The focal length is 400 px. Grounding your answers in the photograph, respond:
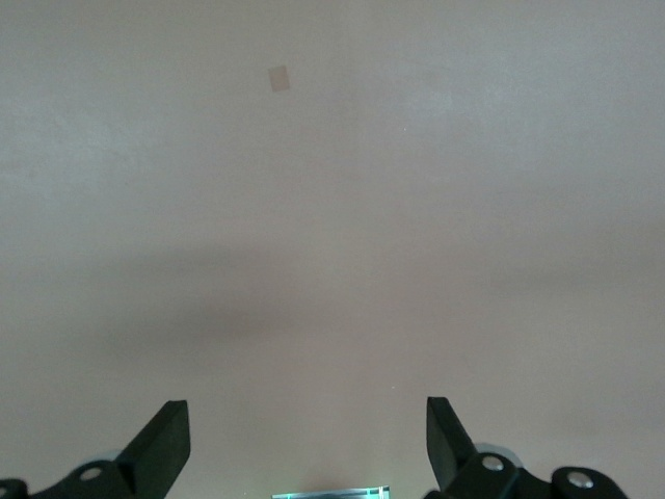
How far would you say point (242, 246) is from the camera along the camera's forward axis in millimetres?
568

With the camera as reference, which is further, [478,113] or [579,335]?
[579,335]

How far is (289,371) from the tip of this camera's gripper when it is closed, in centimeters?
46.7

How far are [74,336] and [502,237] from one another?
25.30 inches

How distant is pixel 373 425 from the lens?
2.083ft

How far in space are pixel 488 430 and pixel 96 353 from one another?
0.621 metres

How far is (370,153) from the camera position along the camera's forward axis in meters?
0.540

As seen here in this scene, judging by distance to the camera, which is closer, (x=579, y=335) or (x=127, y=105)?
(x=127, y=105)

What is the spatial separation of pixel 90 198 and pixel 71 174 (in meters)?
0.039

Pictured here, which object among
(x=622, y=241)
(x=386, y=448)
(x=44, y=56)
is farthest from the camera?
(x=386, y=448)

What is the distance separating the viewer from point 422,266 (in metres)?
0.576

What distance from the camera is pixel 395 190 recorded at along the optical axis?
55.1cm

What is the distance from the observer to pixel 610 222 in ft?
1.849

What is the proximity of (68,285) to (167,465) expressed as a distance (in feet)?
1.825

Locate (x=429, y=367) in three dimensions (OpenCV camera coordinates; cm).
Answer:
(14.3, 17.3, 61.3)

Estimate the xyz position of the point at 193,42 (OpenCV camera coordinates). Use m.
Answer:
(-0.180, -0.269, 0.507)

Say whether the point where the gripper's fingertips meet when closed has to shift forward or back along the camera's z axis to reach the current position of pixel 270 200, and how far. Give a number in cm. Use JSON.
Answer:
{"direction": "forward", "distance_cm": 38.9}

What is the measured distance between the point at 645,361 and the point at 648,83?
40.3 centimetres

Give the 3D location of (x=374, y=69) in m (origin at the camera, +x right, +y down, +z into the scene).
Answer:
(0.050, -0.238, 0.516)

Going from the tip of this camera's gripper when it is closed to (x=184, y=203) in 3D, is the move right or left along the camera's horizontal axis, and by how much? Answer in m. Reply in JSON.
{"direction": "left", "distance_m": 0.198}

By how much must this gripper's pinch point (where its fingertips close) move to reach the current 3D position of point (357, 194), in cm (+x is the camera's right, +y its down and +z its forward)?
(4.1, -14.3, 38.8)

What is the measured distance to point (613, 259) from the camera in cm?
57.5

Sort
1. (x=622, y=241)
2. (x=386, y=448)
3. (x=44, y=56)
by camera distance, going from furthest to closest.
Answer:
1. (x=386, y=448)
2. (x=622, y=241)
3. (x=44, y=56)

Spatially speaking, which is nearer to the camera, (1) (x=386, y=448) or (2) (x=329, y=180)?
(2) (x=329, y=180)

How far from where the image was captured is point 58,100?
1.709 ft

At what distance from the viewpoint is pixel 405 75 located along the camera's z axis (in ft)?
1.700

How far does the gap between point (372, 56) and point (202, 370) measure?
1.662ft
